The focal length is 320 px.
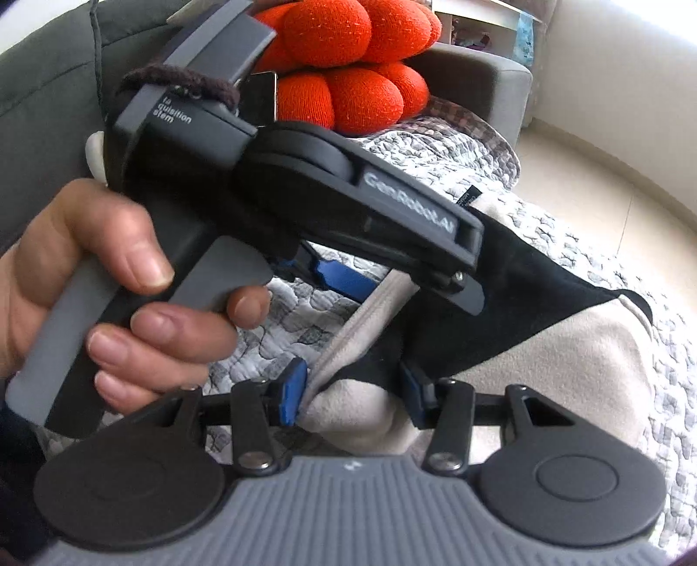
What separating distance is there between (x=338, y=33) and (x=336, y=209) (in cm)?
38.1

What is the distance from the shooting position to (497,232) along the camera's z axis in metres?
0.195

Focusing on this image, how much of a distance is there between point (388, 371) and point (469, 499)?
96 millimetres

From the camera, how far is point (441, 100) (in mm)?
527

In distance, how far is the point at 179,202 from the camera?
0.349ft

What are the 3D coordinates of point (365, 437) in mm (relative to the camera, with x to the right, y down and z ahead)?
(7, 65, 132)

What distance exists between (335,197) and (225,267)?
57 millimetres

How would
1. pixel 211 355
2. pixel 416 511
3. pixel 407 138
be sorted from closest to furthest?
pixel 416 511
pixel 211 355
pixel 407 138

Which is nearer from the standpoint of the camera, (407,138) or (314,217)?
(314,217)

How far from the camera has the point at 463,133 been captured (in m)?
0.510

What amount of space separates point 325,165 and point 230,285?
0.063 meters

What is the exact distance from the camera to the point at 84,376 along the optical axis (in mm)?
85

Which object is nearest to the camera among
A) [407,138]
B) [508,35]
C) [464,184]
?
[464,184]

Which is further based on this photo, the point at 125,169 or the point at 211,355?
the point at 211,355

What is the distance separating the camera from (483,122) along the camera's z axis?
1.594 feet

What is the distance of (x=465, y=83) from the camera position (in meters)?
0.470

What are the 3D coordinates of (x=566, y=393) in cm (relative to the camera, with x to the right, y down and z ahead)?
(11.3, 5.5, 13.5)

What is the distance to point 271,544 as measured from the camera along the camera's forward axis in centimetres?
3.6

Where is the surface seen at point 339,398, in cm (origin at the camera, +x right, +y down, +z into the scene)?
(-0.5, 4.6, 13.0)

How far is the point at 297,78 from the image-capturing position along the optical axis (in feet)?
1.333

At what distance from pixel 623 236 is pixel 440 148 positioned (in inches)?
42.62

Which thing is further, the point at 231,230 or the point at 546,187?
the point at 546,187

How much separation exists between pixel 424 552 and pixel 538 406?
0.058 metres
